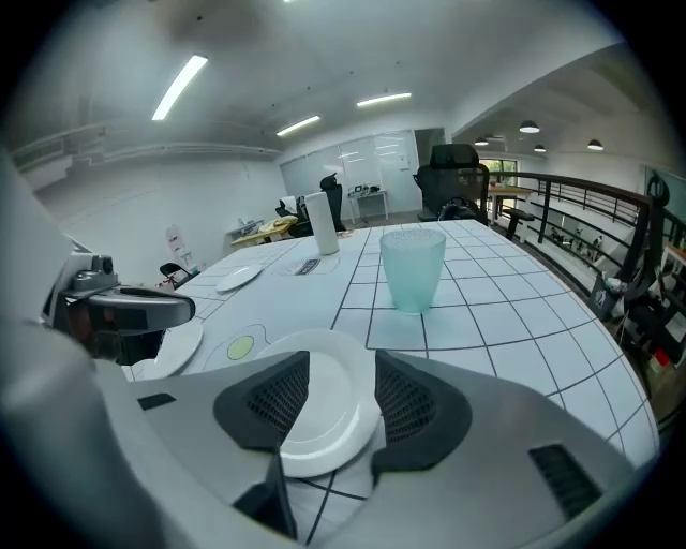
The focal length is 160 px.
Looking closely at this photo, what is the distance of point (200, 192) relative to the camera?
2735 millimetres

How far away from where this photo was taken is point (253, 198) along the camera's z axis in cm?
410.2

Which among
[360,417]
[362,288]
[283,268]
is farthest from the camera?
[283,268]

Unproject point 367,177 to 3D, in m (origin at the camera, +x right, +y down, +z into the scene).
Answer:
(0.805, -2.801, 4.435)

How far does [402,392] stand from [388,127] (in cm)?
553.4

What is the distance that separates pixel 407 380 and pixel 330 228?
1.370ft

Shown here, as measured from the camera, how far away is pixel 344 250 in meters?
0.47

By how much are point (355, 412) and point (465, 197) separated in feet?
4.32

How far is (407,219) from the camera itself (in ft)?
12.63

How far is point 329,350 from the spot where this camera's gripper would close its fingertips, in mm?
85

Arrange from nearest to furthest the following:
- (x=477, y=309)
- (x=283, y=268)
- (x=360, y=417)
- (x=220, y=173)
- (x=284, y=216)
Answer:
(x=360, y=417) < (x=477, y=309) < (x=283, y=268) < (x=284, y=216) < (x=220, y=173)

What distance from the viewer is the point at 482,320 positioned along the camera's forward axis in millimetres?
160

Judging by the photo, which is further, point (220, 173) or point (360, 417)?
point (220, 173)

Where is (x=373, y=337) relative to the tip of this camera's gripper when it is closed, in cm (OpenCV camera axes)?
(4.8, 2.8, 8.1)

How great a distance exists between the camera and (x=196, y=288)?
0.48 metres

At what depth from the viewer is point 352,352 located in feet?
0.55

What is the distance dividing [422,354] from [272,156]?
6.60 meters

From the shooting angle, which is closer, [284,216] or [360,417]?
[360,417]

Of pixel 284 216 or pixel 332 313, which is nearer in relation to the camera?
pixel 332 313

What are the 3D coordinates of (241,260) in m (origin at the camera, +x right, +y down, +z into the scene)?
(-0.449, -0.049, 0.671)

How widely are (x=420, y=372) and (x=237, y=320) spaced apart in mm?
317

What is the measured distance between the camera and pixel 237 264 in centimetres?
62.4

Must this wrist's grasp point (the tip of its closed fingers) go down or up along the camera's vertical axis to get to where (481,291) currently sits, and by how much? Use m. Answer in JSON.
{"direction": "up", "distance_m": 0.021}

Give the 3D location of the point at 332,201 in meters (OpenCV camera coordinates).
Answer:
(-0.092, -0.858, 1.900)

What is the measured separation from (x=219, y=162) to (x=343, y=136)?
11.539ft

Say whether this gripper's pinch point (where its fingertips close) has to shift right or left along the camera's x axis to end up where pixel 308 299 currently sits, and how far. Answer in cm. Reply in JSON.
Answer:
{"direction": "left", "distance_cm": 5.2}

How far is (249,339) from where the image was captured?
0.22m
